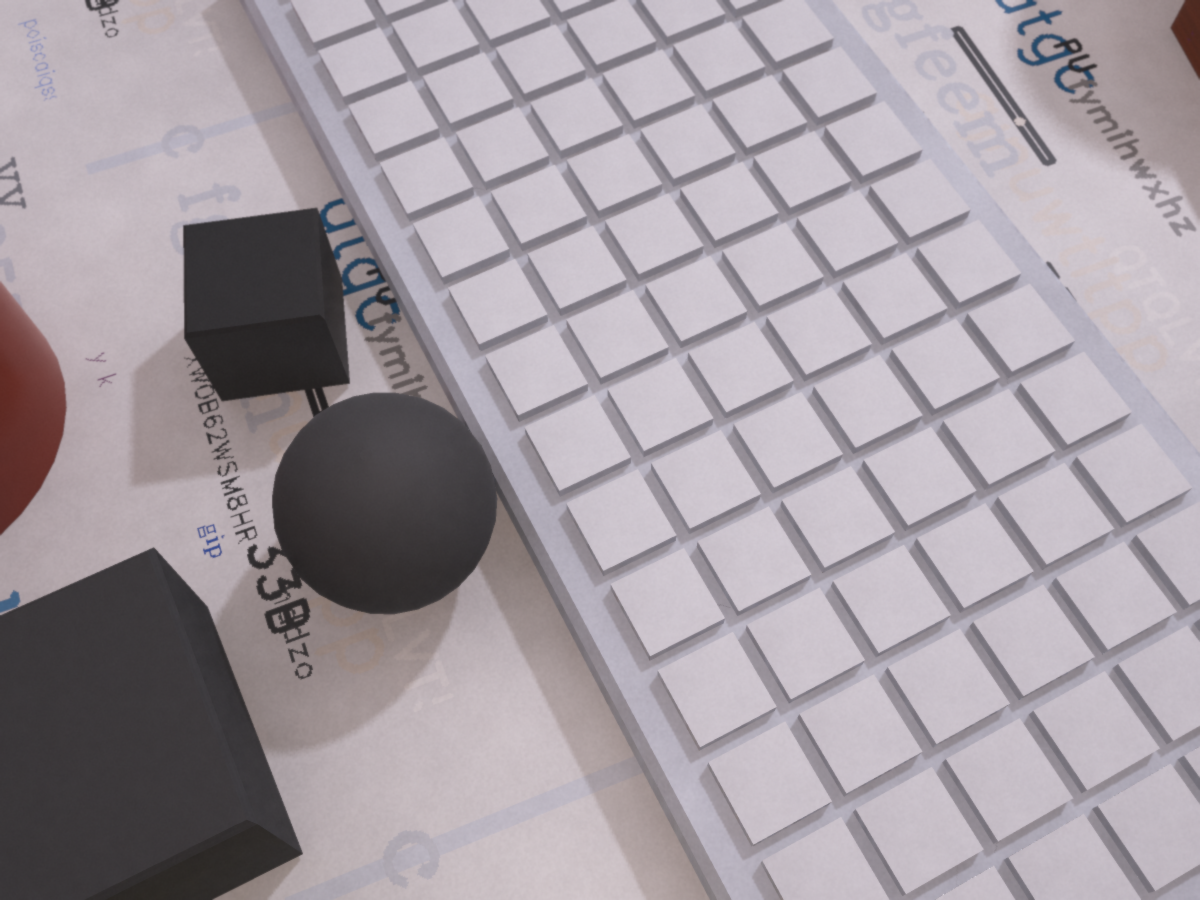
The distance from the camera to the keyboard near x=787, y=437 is 25.1 cm.
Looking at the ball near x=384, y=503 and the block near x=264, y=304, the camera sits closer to the ball.
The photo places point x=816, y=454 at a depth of 25.0 cm.
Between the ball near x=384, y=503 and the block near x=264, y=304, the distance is 5.9 cm.
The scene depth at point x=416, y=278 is 27.3 cm.
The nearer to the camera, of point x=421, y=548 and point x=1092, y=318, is point x=421, y=548.
